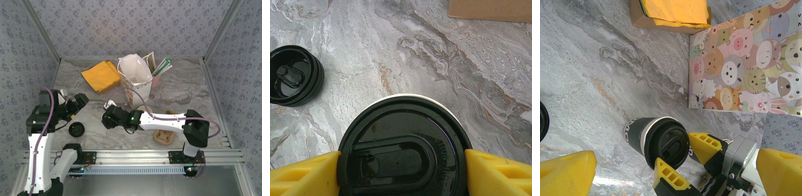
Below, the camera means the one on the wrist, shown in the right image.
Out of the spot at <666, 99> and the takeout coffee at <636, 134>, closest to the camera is the takeout coffee at <636, 134>.
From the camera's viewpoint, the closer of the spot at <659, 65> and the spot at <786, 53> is the spot at <786, 53>.
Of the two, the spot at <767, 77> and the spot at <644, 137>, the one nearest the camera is the spot at <644, 137>.
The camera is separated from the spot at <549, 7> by 26.1 centimeters.
